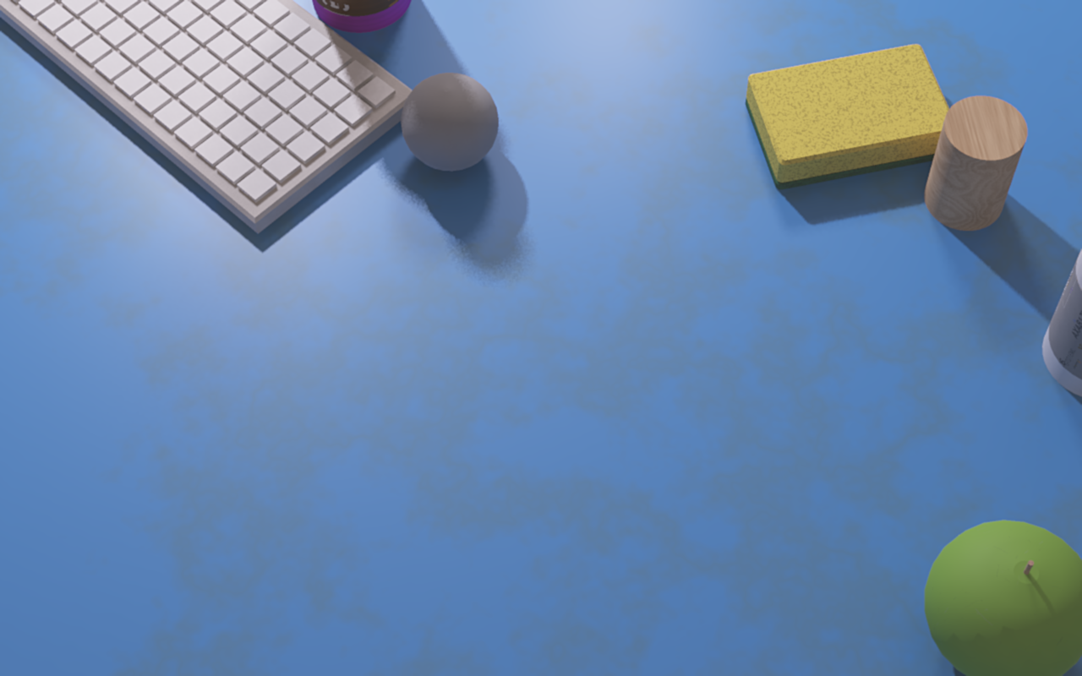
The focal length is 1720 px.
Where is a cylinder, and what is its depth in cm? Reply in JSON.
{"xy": [975, 162], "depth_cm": 93.1}
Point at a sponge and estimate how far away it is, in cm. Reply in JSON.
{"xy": [847, 116], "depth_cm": 99.5}
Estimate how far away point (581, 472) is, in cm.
90.5
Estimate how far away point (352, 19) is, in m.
1.06
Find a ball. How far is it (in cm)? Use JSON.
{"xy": [450, 122], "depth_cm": 96.9}
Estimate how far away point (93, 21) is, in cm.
106.1
